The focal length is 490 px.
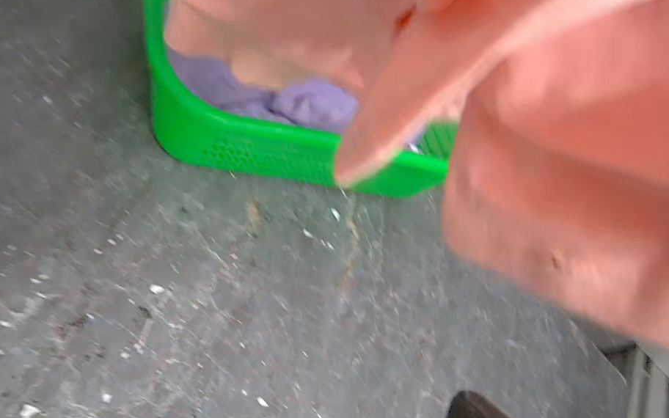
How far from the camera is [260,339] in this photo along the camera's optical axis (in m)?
0.384

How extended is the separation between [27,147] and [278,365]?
9.74 inches

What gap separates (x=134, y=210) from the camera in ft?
1.207

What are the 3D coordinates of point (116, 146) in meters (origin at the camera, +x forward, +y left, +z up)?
(0.386, 0.184, 0.049)

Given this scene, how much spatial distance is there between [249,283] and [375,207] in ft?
0.619

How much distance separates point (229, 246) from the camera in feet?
1.339

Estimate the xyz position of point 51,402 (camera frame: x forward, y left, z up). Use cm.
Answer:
(27.4, 16.7, -10.8)

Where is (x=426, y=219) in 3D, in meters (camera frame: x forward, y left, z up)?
(0.586, -0.092, -0.007)

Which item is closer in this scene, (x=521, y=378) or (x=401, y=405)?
(x=401, y=405)

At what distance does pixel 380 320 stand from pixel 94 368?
9.99 inches

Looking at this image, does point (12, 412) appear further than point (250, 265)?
No

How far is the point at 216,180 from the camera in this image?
43.3cm

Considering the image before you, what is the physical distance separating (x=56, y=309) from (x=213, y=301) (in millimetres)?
117

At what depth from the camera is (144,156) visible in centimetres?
39.8

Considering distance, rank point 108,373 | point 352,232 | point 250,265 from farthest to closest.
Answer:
point 352,232 > point 250,265 > point 108,373

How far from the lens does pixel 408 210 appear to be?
0.576m

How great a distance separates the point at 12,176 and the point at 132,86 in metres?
0.147

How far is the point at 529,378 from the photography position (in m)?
0.551

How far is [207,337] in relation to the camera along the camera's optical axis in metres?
0.358

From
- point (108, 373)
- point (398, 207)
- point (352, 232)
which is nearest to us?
point (108, 373)

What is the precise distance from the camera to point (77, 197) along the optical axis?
342 mm

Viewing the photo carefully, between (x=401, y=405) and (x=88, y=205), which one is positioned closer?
(x=88, y=205)

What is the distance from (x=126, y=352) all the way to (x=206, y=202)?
0.458 feet
